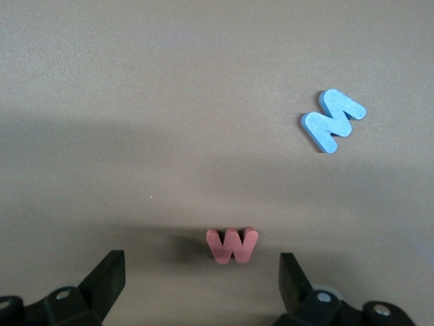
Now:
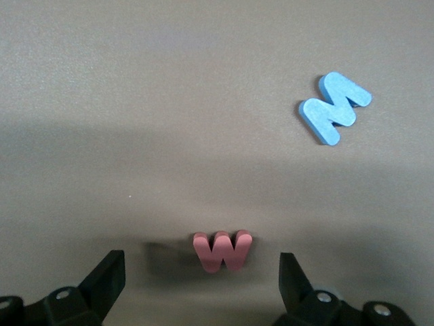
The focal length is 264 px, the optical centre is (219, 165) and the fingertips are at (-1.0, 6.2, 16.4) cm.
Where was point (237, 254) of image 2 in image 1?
[245, 248]
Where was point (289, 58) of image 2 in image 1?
[293, 76]
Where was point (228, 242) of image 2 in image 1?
[237, 237]
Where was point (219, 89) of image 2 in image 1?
[225, 99]
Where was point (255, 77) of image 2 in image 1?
[264, 93]
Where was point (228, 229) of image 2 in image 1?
[237, 226]
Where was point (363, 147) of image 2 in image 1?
[358, 154]
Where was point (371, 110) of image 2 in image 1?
[366, 122]
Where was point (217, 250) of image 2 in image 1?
[227, 245]
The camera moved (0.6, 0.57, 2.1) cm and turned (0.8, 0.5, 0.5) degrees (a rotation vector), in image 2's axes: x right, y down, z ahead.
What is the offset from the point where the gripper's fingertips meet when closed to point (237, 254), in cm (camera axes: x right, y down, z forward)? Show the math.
Same point in image 1: (245, 248)
Lens distortion: small
With the camera's turn undone = (245, 248) rotated by (-0.8, -0.5, -0.5) degrees = (244, 252)
Parallax in x = 244 − 237 = 7 px, too small to triangulate
Depth ≈ 16.2 cm
Right of the camera = (x − centre x) × depth ÷ focal length = (237 − 219) × 16.2 ÷ 264 = 1.1 cm
Down from the camera = (y − centre y) × depth ÷ focal length = (254 − 165) × 16.2 ÷ 264 = 5.5 cm
Offset = (right, down, depth) − fingertips = (1.1, 5.5, 16.2) − (-1.0, 6.2, 16.4) = (2.1, -0.7, -0.2) cm
Between the fingers? maybe
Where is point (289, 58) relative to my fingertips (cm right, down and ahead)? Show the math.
Same point in image 1: (293, 76)
Lens distortion: small
With the camera's turn undone = (293, 76) rotated by (-0.8, -0.5, -0.5) degrees = (289, 80)
Parallax in y = 80 − 58 = 22 px
Pixels from centre = 80 − 165 = -85 px
Depth = (focal length × move down − pixels from centre × move ahead) ÷ parallax = (264 × 0.57 − (-85) × 2.1) ÷ 22 = (150.48 − (-178.5)) ÷ 22 = 328.98 ÷ 22 = 15.0 cm
Right of the camera = (x − centre x) × depth ÷ focal length = (289 − 219) × 15.0 ÷ 264 = 4.0 cm
Down from the camera = (y − centre y) × depth ÷ focal length = (58 − 165) × 15.0 ÷ 264 = -6.1 cm
Offset = (right, down, depth) − fingertips = (4.0, -6.1, 15.0) − (-1.0, 6.2, 16.4) = (5.0, -12.3, -1.4) cm
Between the fingers? no
